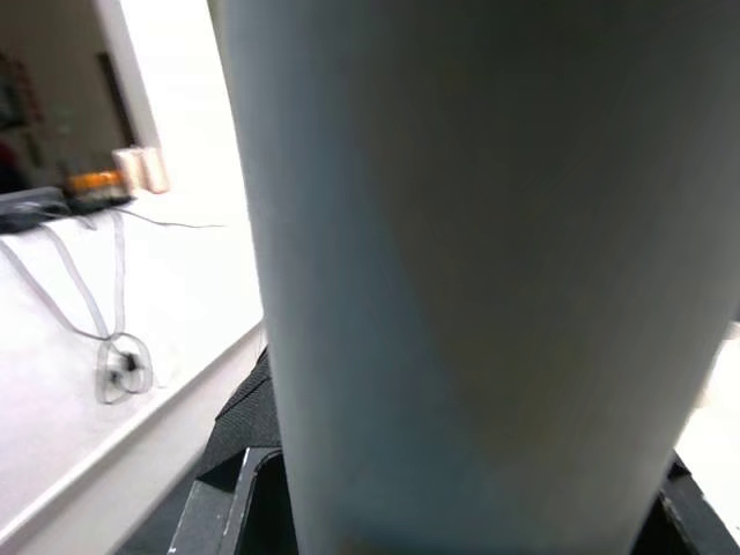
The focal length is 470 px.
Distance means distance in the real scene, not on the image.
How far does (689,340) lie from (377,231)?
0.036 meters

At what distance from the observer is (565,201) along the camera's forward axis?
0.042 meters

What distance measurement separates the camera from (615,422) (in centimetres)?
5.3

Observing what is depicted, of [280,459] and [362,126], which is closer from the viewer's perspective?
[362,126]

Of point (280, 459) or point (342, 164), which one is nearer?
point (342, 164)

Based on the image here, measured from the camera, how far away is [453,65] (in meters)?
0.040

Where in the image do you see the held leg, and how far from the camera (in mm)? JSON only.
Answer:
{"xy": [463, 278], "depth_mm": 45}

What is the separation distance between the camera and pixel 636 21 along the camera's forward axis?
0.038m

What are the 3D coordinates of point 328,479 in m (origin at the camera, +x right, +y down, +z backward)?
(-0.005, 0.027, -0.060)

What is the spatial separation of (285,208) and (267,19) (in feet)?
0.060

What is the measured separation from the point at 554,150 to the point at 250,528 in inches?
2.32

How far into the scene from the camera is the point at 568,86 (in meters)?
0.040

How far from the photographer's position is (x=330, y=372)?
5.4cm

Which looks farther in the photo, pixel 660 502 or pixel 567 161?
pixel 660 502

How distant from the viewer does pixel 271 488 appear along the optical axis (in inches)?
2.64

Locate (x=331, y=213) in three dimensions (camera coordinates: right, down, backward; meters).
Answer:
(-0.004, -0.006, -0.047)

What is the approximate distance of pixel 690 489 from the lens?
0.214ft
